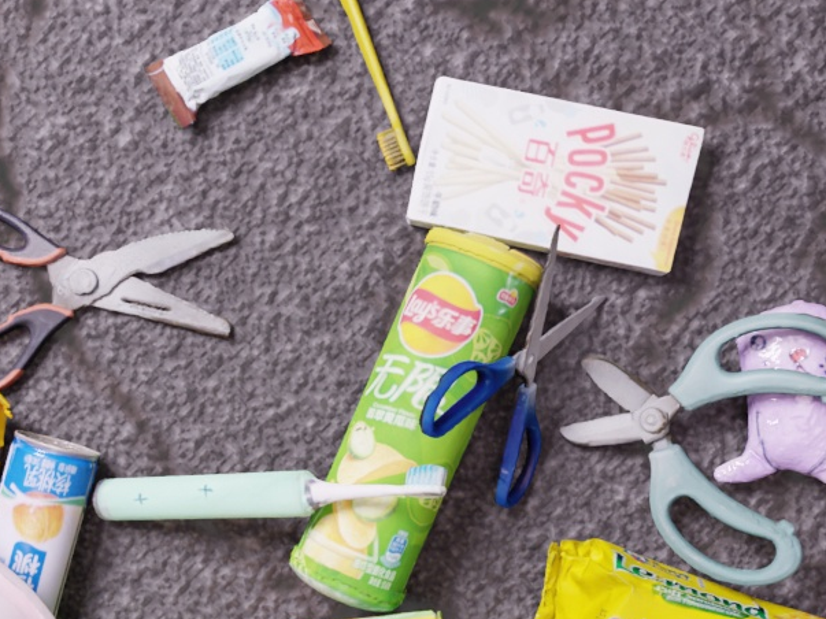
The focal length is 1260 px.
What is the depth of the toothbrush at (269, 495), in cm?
71.6
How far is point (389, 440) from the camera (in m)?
0.69
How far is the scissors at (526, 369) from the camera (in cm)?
71.1
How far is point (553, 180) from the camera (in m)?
0.72
